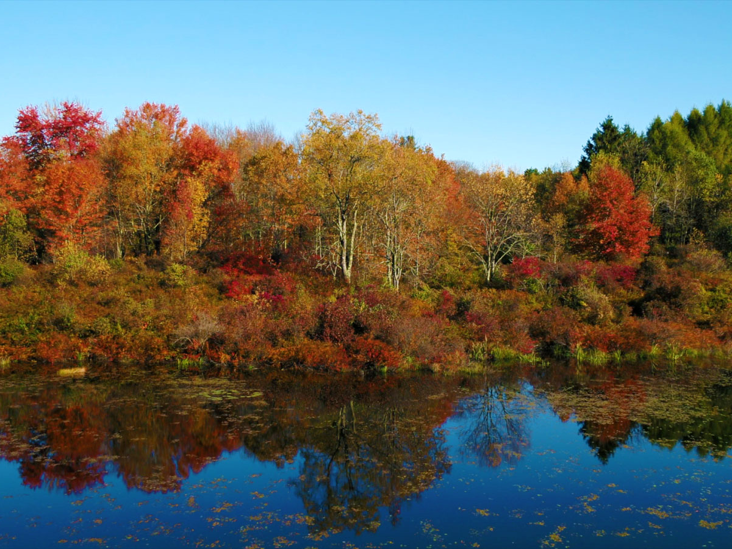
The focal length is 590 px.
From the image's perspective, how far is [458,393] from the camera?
20.2 meters

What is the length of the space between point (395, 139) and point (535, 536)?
116 ft

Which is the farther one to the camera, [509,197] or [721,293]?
[509,197]

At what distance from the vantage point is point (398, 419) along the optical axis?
1676 centimetres

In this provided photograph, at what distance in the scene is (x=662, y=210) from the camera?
146 ft

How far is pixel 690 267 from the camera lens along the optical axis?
3385 centimetres

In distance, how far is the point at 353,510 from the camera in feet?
36.4

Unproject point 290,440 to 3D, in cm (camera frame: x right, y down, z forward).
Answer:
(-192, 422, 1514)

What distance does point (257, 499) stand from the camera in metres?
11.6

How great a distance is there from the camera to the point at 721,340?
2701cm

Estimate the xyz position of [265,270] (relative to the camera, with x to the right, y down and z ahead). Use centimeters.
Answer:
(-545, -21, 3228)

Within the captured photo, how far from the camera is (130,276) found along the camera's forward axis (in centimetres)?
3257

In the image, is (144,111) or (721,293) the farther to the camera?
(144,111)

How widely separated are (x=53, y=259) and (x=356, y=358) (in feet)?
71.5

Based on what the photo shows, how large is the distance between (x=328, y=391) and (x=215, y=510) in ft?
31.4

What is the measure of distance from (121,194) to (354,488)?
31.7 meters

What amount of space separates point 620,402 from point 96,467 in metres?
14.8

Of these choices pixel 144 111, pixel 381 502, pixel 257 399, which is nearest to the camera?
pixel 381 502

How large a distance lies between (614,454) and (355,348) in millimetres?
12264

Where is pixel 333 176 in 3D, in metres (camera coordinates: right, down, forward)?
(-1.69, -5.22, 31.56)

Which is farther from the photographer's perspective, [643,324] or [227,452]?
[643,324]

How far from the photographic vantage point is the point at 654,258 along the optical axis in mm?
34169

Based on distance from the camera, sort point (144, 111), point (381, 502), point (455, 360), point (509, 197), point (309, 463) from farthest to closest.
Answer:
point (144, 111)
point (509, 197)
point (455, 360)
point (309, 463)
point (381, 502)
